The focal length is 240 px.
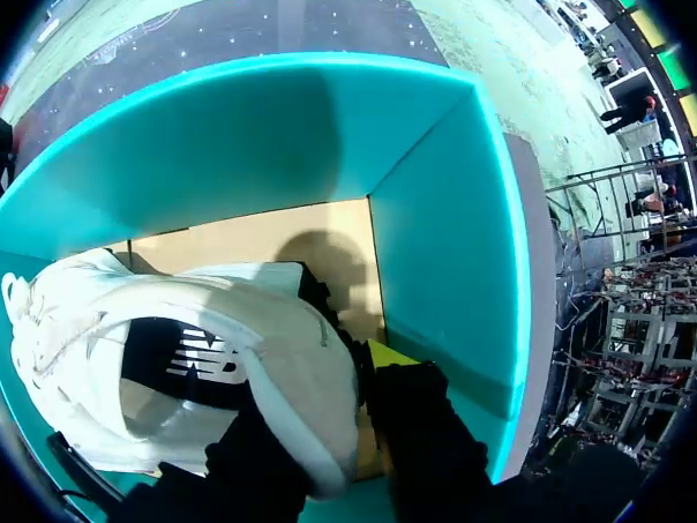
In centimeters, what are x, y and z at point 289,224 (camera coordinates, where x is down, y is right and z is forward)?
(-2.7, -4.4, 17.7)

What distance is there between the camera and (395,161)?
0.408ft

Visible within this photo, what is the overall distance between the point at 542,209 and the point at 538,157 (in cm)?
174.0

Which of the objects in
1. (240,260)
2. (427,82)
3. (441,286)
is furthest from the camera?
(240,260)

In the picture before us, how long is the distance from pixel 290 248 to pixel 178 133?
123mm

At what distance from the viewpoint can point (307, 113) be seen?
7.1cm

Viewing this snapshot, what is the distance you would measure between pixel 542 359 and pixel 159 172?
1.462 ft

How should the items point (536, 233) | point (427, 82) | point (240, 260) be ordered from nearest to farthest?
point (427, 82) → point (240, 260) → point (536, 233)

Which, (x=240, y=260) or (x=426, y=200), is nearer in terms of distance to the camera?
(x=426, y=200)

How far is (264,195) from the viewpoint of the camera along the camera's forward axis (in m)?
0.14

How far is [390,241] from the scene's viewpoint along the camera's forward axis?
16.0 cm

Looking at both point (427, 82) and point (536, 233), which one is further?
point (536, 233)

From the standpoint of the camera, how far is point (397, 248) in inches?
5.94

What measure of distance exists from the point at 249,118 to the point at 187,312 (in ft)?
0.22

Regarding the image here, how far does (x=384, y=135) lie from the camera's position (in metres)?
0.10

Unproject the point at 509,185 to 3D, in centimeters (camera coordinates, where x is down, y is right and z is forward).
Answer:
(-2.3, 5.0, 6.1)

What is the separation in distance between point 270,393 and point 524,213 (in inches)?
12.48

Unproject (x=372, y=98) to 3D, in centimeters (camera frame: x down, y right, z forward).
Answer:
(-5.4, 0.8, 6.8)

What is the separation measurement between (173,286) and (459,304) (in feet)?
0.37

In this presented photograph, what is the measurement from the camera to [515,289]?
64mm

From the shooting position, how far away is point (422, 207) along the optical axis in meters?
0.11

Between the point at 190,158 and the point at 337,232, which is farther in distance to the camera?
the point at 337,232

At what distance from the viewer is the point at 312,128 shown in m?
0.08
